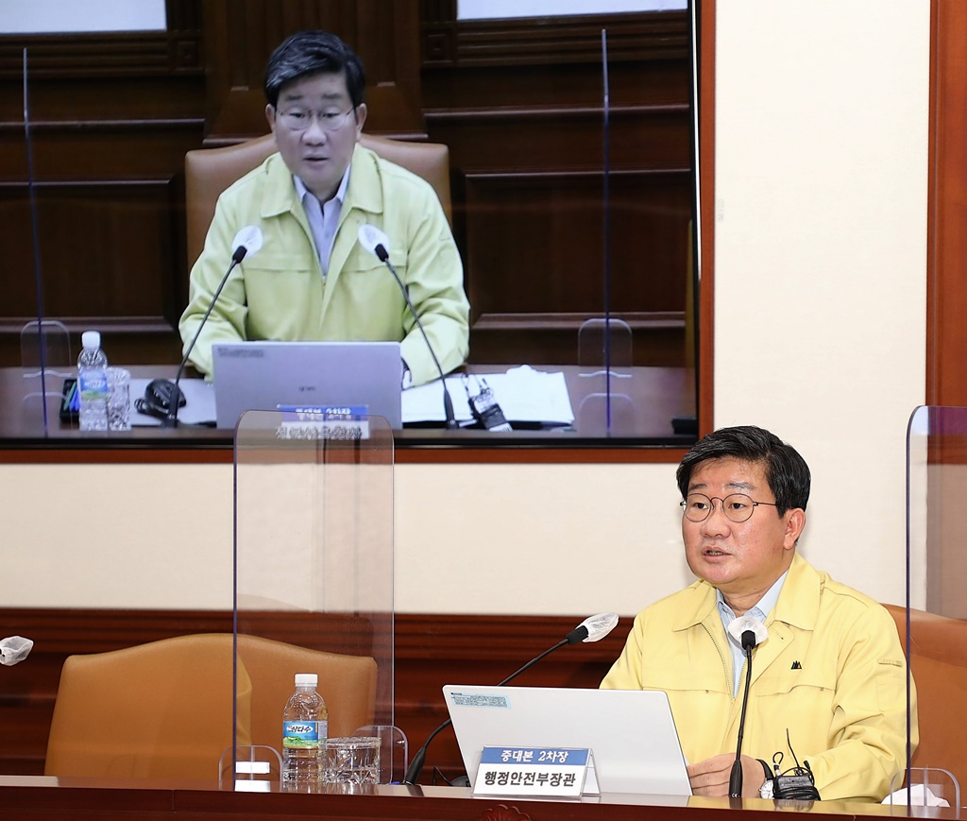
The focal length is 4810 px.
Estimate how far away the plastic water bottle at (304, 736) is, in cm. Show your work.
Edge pixels: (307, 673), (302, 784)
Physical span: about 15.6 cm
Span in pixels = sqrt((307 - 302)^2 + (784 - 673)^2) = 111 px
Depth = focal length * physical span / span in pixels = 4810 * 15.6 / 111 = 676.0 cm
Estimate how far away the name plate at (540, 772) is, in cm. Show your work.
Edge pixels: (476, 771), (587, 773)
Physical span: about 14.9 cm
Span in pixels = sqrt((587 - 476)^2 + (773 - 771)^2) = 111 px
Depth = focal length * physical span / span in pixels = 4810 * 14.9 / 111 = 645.7 cm
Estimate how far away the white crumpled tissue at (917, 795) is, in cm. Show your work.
Edge pixels: (882, 802), (950, 805)
Physical span: about 9.1 cm
Span in pixels = sqrt((950 - 882)^2 + (805 - 802)^2) = 68 px
Depth = focal length * physical span / span in pixels = 4810 * 9.1 / 68 = 643.7 cm
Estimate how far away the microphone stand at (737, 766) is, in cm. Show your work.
Edge pixels: (749, 629), (735, 799)
Physical span: about 23.6 cm
Span in pixels = sqrt((749 - 735)^2 + (799 - 629)^2) = 171 px
Depth = focal length * physical span / span in pixels = 4810 * 23.6 / 171 = 663.8 cm
